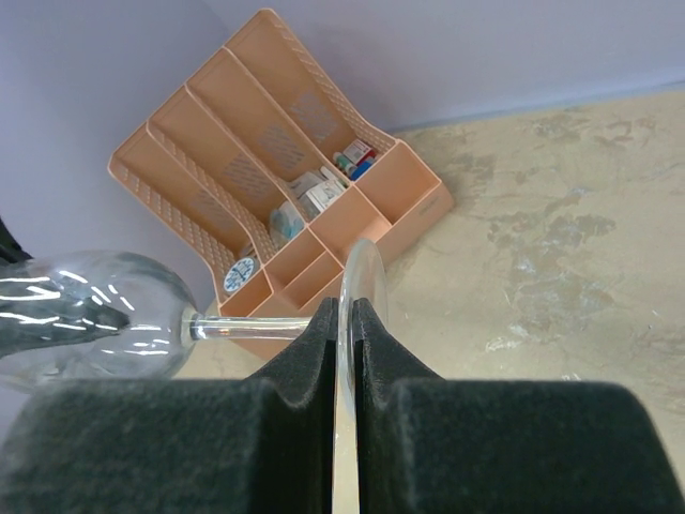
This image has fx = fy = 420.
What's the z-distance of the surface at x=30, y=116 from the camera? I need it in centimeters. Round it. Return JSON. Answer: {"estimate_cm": 59}
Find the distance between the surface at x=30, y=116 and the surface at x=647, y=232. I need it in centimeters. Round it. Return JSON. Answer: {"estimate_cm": 78}
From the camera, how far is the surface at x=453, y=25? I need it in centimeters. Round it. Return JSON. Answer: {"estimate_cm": 55}
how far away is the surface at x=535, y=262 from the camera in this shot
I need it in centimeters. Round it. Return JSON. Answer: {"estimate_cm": 42}
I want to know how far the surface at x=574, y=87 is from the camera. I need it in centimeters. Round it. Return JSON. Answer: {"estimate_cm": 53}
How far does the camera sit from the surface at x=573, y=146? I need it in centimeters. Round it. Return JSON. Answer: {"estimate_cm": 48}
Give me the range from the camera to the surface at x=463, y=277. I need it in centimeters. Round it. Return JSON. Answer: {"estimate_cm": 46}
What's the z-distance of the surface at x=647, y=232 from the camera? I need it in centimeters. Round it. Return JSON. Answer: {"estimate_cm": 37}
